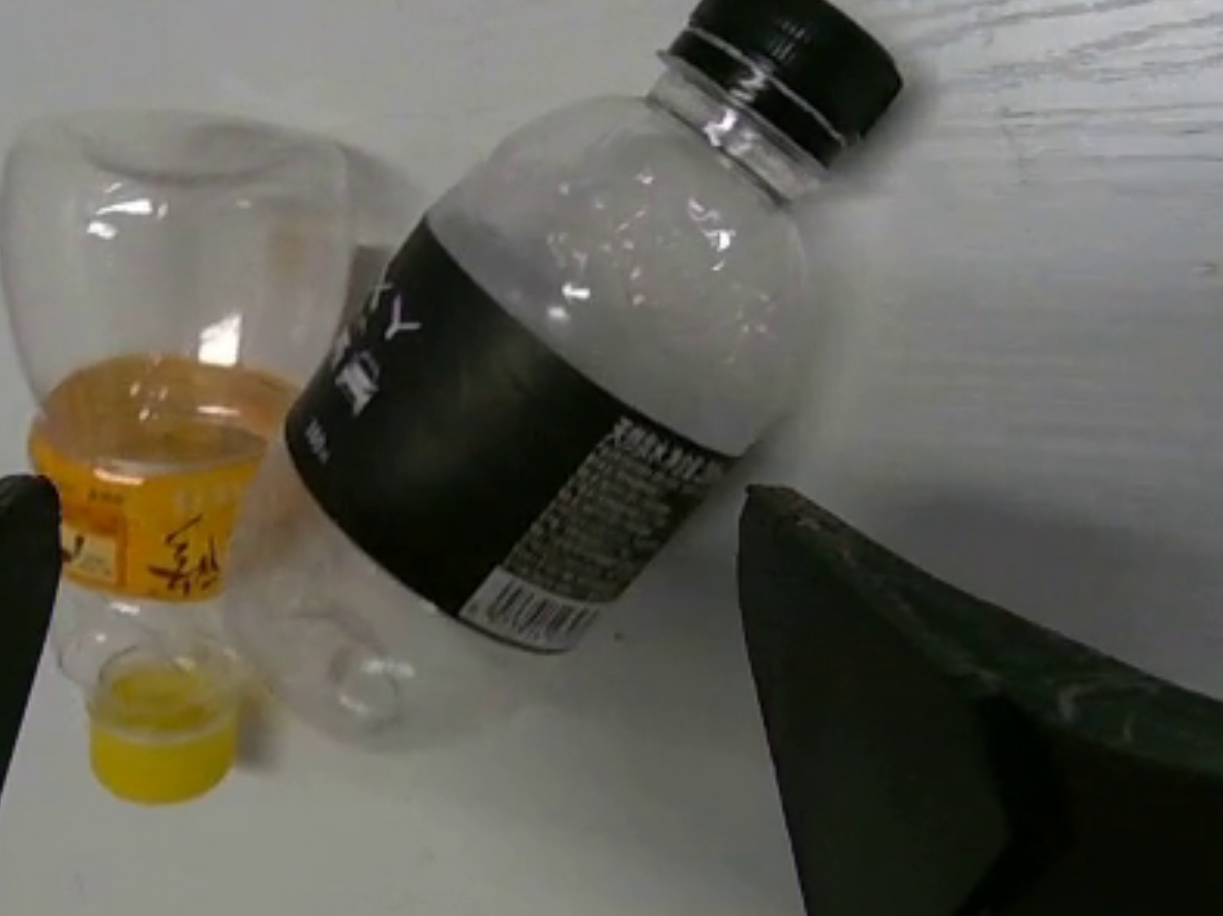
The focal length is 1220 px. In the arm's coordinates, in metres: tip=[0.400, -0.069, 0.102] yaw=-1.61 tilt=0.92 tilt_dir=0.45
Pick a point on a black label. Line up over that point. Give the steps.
Black label: pixel (454, 448)
Where the gripper would land: (501, 469)
Offset right in the picture ≈ -0.006 m
Offset up in the picture ≈ 0.003 m
Picture right, in the arm's axes = (cos(yaw), sin(yaw)) = (cos(-1.61), sin(-1.61)) = (-0.039, -0.999)
Picture up, in the arm's axes = (-sin(yaw), cos(yaw)) = (0.999, -0.039)
Move = offset right * picture right + offset up * picture up = -0.006 * (-0.039, -0.999) + 0.003 * (0.999, -0.039) = (0.003, 0.006) m
New position = tip + move = (0.400, -0.069) + (0.003, 0.006) = (0.403, -0.063) m
Distance to move = sqrt(0.003^2 + 0.006^2) = 0.007 m
Lined up before the move (within 0.02 m)? 0.007 < 0.02, so yes
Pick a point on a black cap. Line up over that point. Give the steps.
Black cap: pixel (765, 38)
Where the gripper would land: (501, 469)
Offset right in the picture ≈ 0.029 m
Offset up in the picture ≈ 0.061 m
Picture right, in the arm's axes = (cos(yaw), sin(yaw)) = (cos(-1.61), sin(-1.61)) = (-0.039, -0.999)
Picture up, in the arm's axes = (-sin(yaw), cos(yaw)) = (0.999, -0.039)
Move = offset right * picture right + offset up * picture up = 0.029 * (-0.039, -0.999) + 0.061 * (0.999, -0.039) = (0.060, -0.031) m
New position = tip + move = (0.400, -0.069) + (0.060, -0.031) = (0.460, -0.100) m
Distance to move = sqrt(0.060^2 + (-0.031)^2) = 0.068 m
Lined up before the move (within 0.02 m)? 0.068 >= 0.02, so no
